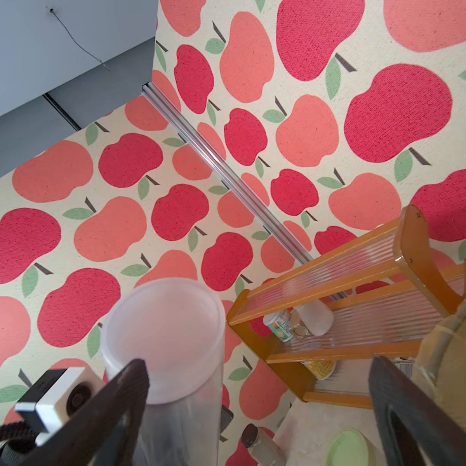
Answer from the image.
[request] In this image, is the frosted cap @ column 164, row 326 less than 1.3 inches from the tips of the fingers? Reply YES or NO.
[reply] NO
